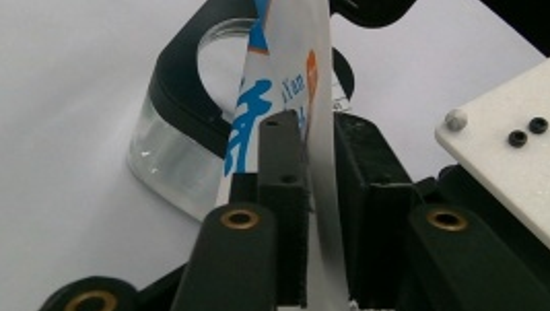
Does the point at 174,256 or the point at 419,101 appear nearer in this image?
the point at 174,256

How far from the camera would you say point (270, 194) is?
0.261 ft

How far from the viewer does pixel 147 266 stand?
0.676 ft

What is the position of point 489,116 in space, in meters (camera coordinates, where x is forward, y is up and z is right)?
(0.124, 0.011, 0.059)

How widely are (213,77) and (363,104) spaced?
10.9 cm

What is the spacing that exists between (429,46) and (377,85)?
8.4 centimetres

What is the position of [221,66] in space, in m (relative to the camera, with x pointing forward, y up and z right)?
(0.276, 0.055, -0.033)

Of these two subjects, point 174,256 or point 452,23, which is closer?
point 174,256

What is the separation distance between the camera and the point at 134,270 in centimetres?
20.3

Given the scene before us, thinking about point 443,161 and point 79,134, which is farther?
point 443,161

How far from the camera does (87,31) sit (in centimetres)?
24.8

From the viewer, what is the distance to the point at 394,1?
19.1cm

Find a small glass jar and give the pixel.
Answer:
(178,134)

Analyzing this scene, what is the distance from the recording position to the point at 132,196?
21.7 centimetres

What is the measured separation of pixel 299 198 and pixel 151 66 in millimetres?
201

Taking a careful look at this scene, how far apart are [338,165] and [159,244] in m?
0.146

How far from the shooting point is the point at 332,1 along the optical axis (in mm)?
200

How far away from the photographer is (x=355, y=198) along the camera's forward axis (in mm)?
81
